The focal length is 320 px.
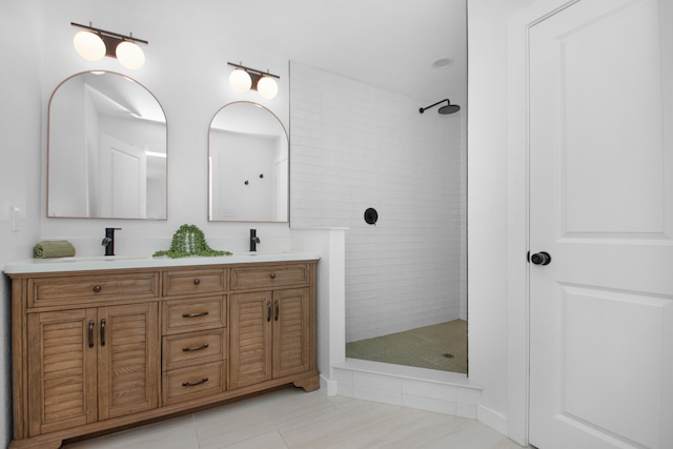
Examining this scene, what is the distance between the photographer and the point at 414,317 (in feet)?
11.9

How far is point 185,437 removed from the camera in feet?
6.12

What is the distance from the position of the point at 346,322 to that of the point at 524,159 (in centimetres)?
217

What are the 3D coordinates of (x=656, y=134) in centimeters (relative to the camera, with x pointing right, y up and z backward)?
(134, 38, -135)

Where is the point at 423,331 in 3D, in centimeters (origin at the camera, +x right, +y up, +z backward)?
(94, -116, -351)

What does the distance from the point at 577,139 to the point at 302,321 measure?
6.62 feet

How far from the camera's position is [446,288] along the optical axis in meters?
3.92

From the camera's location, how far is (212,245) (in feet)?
8.46

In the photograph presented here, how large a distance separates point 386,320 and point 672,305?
2397mm

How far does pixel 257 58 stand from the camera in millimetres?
2840

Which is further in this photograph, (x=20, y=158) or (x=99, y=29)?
(x=99, y=29)

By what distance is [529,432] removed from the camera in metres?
1.77

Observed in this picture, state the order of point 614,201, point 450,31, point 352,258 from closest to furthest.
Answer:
point 614,201 < point 450,31 < point 352,258

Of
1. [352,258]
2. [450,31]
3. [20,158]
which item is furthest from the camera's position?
[352,258]

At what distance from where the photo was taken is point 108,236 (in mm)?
2164

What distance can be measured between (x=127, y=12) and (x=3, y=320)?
2.14 m

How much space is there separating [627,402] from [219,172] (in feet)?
9.19

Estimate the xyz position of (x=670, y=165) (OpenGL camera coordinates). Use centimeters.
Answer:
(135, 24, -131)

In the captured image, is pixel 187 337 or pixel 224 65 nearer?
pixel 187 337

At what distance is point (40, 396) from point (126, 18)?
246 centimetres

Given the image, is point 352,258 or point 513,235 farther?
point 352,258

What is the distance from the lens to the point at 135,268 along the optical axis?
1.86 metres

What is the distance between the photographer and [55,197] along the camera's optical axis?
82.0 inches
